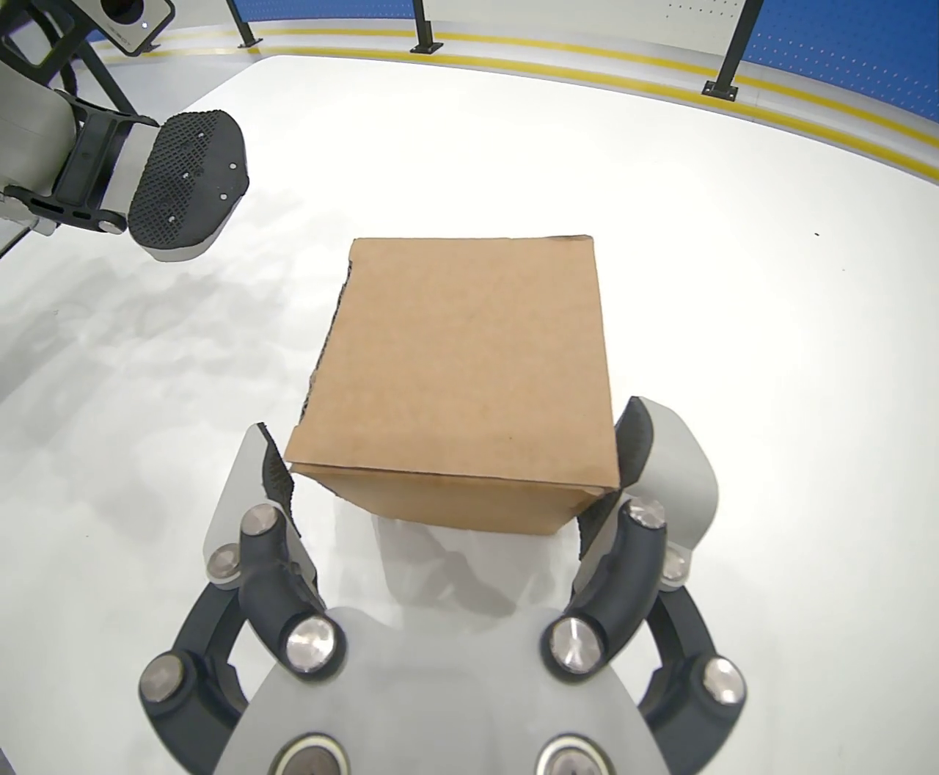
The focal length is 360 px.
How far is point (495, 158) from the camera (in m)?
0.284
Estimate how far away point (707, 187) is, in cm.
25.5
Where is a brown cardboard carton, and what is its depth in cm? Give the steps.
Pixel: (463, 351)
Endpoints: (308, 388), (609, 384)
Apparent span = √((609 − 308)² + (388 − 384)²) = 301 px
True span ≈ 8.1 cm
Distance from the camera = focal length × true span ÷ apparent span = 360 × 8.1 ÷ 301 = 9.7 cm
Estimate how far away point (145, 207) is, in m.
0.128
